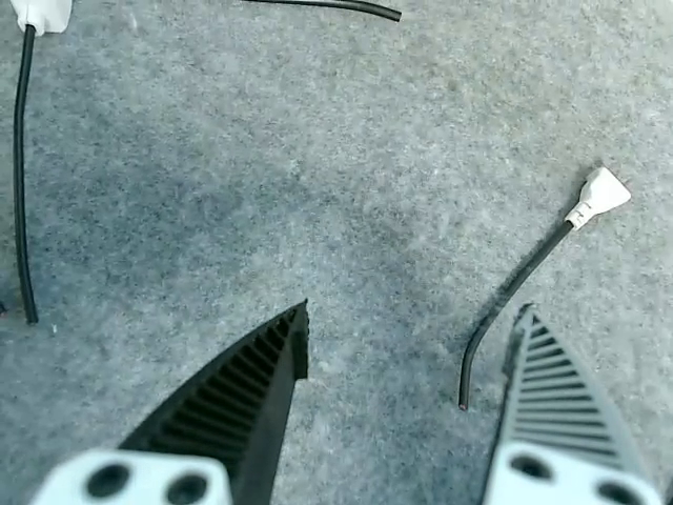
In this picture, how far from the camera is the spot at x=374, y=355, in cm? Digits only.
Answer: 24.2
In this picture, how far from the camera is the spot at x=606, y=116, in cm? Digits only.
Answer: 29.0
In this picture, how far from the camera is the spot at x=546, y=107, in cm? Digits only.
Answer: 29.7
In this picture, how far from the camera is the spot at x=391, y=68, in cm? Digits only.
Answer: 30.1
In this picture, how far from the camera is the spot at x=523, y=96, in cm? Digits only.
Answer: 30.0
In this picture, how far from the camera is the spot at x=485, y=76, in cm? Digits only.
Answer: 30.3
